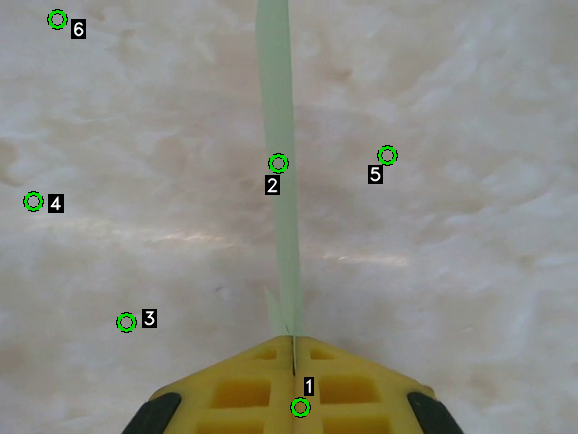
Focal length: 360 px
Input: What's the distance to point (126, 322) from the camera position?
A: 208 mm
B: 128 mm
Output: A
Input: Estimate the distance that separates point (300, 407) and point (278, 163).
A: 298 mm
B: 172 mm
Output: B
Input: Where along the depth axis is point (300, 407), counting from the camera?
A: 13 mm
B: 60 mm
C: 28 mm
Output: B
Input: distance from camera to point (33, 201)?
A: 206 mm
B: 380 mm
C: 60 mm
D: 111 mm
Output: A
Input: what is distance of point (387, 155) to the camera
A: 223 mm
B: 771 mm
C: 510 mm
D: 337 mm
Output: A
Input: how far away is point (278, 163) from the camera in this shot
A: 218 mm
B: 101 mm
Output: A
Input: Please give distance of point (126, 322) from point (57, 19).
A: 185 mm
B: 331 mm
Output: A
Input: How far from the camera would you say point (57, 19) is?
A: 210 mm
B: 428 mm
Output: A
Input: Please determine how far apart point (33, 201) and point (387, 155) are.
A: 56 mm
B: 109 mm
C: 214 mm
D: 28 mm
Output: C
